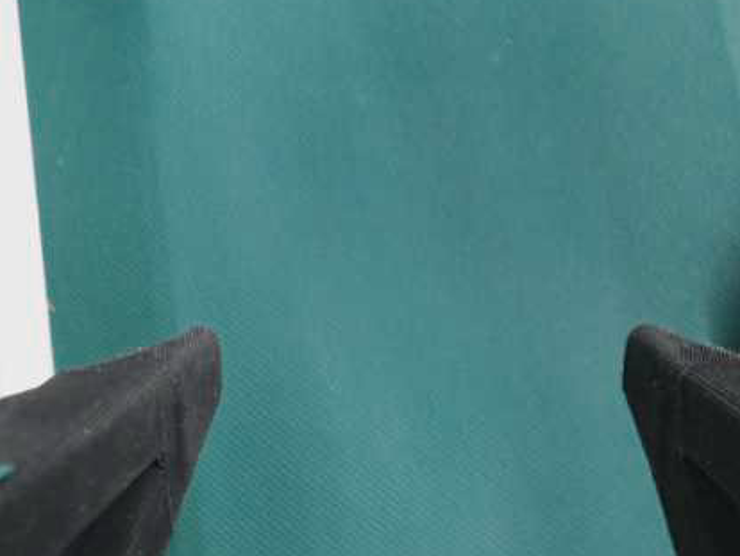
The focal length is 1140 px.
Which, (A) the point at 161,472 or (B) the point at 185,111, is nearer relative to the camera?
(A) the point at 161,472

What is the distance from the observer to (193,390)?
156mm

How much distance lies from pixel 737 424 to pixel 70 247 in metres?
0.185

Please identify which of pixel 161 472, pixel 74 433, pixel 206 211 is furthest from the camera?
pixel 206 211

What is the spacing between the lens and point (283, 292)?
258mm

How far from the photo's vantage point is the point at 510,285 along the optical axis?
0.252m

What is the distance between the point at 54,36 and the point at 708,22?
0.499 ft

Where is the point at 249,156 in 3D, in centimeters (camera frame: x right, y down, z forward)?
(-2.8, -2.8, 26.3)

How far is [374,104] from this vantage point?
0.262 metres

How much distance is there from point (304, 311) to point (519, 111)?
66mm

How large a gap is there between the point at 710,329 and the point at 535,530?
0.057m

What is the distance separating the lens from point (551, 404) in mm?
247

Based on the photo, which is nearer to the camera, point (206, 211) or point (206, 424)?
point (206, 424)

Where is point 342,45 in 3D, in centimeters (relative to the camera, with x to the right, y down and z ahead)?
(-0.6, -5.4, 26.4)

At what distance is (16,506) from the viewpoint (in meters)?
0.105

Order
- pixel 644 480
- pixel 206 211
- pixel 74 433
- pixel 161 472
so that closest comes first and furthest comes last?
pixel 74 433
pixel 161 472
pixel 644 480
pixel 206 211

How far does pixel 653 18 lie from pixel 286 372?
0.376ft

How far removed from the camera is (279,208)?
261 millimetres

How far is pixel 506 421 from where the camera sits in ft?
0.811

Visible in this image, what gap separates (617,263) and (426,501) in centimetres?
6.7

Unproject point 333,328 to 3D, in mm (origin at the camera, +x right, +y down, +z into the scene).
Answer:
(-8, 11, 255)

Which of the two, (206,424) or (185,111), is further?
(185,111)

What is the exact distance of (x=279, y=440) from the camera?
25.3 cm
